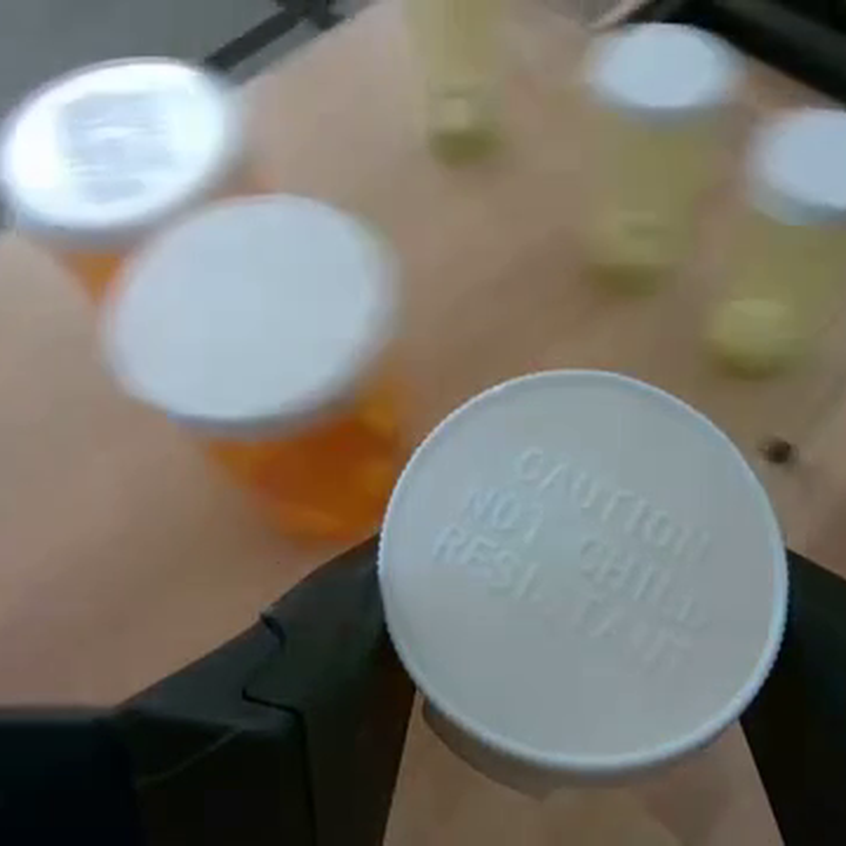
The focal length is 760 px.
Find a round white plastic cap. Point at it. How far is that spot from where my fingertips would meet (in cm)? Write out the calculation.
Where the fingertips would meet: at (581, 563), depth ≈ 11.0 cm
Round white plastic cap: at (116, 149), depth ≈ 13.7 cm
Ahead = object depth - fingertip depth = 13.7 - 11.0 = 2.7 cm
Right of the fingertips ≈ -8.2 cm
Down from the fingertips ≈ -7.0 cm
Distance = √(ahead² + right² + down²) = √(2.7² + (-8.2)² + (-7.0)²) = 11.1 cm
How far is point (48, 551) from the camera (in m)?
0.171
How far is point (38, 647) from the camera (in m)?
0.161
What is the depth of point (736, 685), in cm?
7.7
